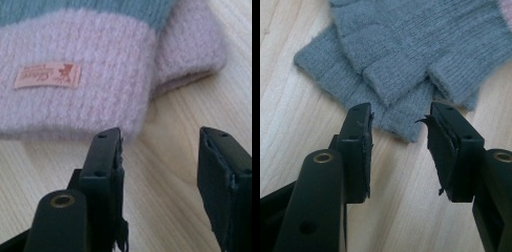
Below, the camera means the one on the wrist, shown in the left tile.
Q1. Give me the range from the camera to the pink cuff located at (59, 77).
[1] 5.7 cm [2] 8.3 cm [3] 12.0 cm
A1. [3]

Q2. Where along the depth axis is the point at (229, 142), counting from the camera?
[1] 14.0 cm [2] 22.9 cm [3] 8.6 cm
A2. [3]

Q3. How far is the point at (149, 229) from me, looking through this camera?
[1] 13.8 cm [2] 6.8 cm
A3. [1]

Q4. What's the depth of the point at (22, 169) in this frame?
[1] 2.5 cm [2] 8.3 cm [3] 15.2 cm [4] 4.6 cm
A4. [3]

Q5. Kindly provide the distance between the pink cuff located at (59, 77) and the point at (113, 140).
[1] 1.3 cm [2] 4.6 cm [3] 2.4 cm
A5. [2]

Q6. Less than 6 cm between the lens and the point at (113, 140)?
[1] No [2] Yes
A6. [1]

